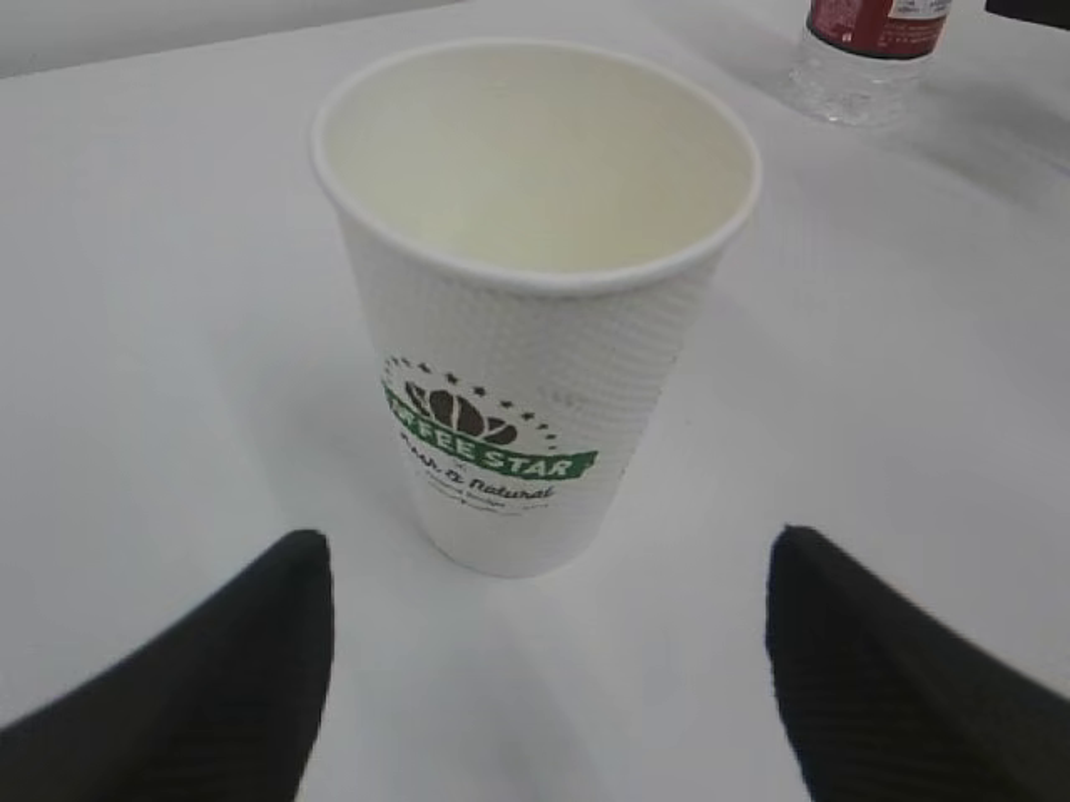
I need the width of the paper cup.
[A] 39 millimetres
[B] 74 millimetres
Answer: B
Give the depth of the paper cup relative to the camera.
[A] 402 millimetres
[B] 209 millimetres
Answer: B
Depth estimate for the bottle, please.
[A] 2547 millimetres
[B] 1359 millimetres
[C] 387 millimetres
[D] 726 millimetres
Answer: C
